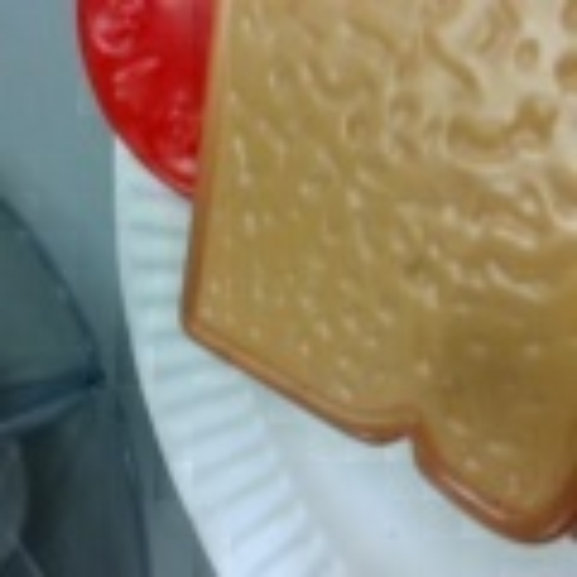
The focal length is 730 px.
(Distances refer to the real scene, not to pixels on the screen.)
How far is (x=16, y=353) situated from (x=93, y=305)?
0.111ft

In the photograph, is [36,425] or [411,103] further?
[36,425]

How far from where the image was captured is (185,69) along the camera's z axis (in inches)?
5.79

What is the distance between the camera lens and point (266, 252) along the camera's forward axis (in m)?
0.122

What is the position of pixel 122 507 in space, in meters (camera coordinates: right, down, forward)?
(-0.060, 0.062, 0.232)

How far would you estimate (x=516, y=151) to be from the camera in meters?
0.091

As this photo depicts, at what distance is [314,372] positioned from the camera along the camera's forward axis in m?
0.119

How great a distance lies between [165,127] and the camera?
153 mm

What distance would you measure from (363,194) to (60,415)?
0.161 meters

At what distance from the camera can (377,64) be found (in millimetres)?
103

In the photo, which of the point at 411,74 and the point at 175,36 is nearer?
the point at 411,74

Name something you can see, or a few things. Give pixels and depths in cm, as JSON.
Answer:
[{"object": "toast", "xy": [396, 242], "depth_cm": 10.4}, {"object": "tomato", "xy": [151, 84], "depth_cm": 15.1}, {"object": "plate", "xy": [242, 483], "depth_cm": 17.4}]

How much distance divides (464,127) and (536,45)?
0.041 feet

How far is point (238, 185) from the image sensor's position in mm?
124

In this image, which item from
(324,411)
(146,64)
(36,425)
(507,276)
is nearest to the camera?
(507,276)

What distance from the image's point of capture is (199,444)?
0.178m

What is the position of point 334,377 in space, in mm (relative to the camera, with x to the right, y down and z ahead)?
(4, 11, 116)
